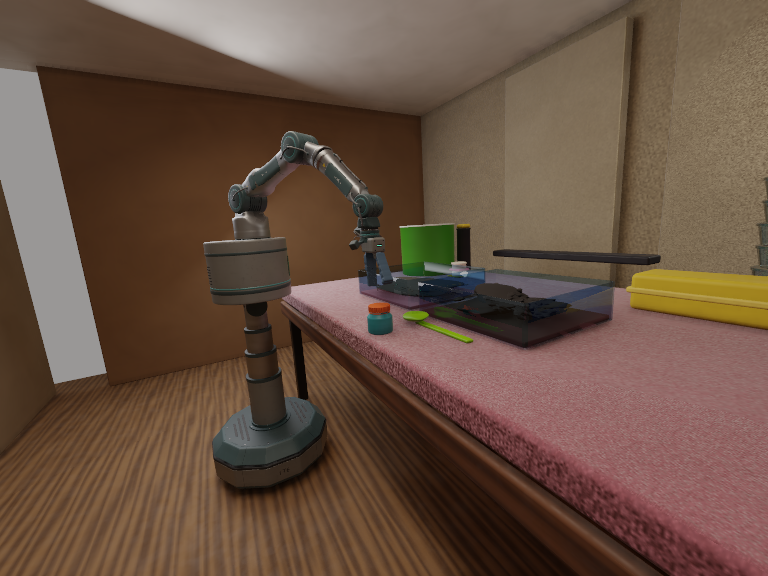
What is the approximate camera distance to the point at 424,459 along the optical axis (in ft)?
5.126

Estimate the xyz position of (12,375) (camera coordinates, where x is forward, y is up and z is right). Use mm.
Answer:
(2005, -536, -2277)

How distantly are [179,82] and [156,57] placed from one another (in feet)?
1.223

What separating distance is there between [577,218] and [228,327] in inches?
114.79

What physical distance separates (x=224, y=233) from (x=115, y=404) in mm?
1476

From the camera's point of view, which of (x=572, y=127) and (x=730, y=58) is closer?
(x=730, y=58)

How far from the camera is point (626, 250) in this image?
2.059 m

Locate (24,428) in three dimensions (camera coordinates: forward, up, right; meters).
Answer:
(2.045, -0.879, -2.248)

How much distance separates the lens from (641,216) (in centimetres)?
196.4

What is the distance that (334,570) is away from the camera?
1.078 m

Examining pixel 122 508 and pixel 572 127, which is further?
pixel 572 127

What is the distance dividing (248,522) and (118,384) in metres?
2.055

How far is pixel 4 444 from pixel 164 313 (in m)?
1.126

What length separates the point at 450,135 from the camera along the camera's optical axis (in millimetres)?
3259

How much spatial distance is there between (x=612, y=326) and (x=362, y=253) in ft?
8.840

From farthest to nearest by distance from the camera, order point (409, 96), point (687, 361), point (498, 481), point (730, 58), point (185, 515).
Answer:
point (409, 96) → point (730, 58) → point (185, 515) → point (687, 361) → point (498, 481)

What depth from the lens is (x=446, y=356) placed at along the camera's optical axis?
33.61 inches

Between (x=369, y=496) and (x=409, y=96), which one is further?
(x=409, y=96)

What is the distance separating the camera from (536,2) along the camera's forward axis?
1825 millimetres

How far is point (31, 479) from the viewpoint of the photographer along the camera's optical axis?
1590 millimetres

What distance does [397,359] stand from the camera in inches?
34.34

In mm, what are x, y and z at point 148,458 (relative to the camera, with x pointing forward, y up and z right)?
(1691, -882, -1218)

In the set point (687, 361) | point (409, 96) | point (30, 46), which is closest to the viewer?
point (687, 361)
